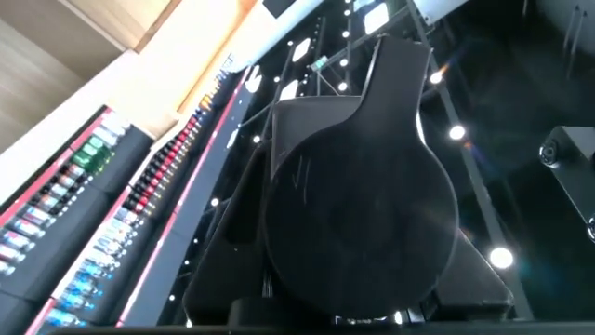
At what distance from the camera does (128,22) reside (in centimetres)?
62.9

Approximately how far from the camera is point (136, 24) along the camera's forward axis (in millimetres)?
631

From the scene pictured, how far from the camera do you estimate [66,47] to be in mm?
664

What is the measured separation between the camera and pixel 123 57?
0.641 m

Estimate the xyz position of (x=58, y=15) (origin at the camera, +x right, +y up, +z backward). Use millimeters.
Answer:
(-487, 310, -615)

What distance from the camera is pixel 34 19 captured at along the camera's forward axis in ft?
2.035

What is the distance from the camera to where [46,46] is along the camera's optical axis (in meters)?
0.665

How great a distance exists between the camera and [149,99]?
78.7cm

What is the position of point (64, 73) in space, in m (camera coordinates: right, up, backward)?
(-0.545, 0.221, -0.708)

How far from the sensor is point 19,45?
653 mm

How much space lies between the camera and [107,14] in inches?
24.30
